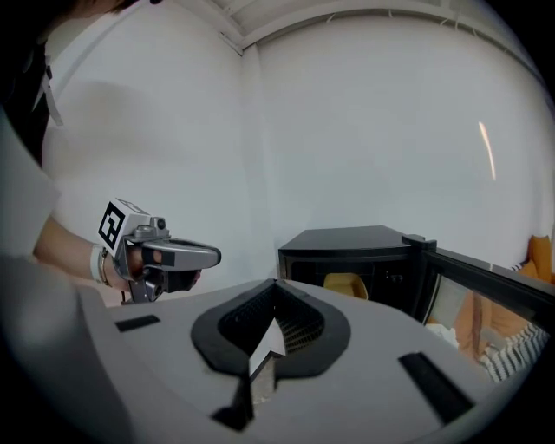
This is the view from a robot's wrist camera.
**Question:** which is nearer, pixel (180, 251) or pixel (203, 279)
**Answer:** Pixel (180, 251)

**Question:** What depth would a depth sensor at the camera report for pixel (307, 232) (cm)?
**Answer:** Approximately 59.9 centimeters

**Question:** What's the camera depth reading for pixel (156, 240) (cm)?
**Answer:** Approximately 15.2 centimeters

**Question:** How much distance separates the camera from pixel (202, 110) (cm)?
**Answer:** Approximately 47.9 centimeters

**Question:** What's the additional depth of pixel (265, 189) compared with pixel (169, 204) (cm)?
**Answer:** Approximately 35.3 centimeters

